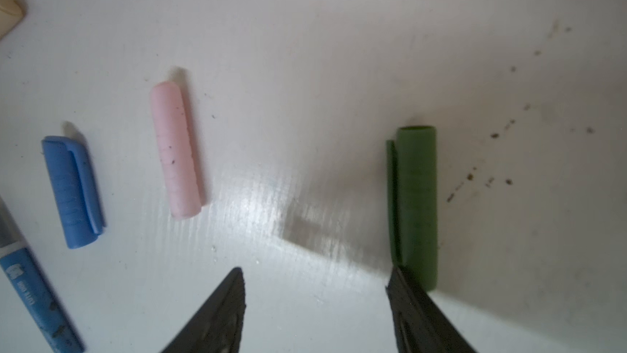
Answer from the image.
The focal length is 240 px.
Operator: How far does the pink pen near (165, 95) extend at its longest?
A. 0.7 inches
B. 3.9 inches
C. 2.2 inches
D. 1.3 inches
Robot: C. 2.2 inches
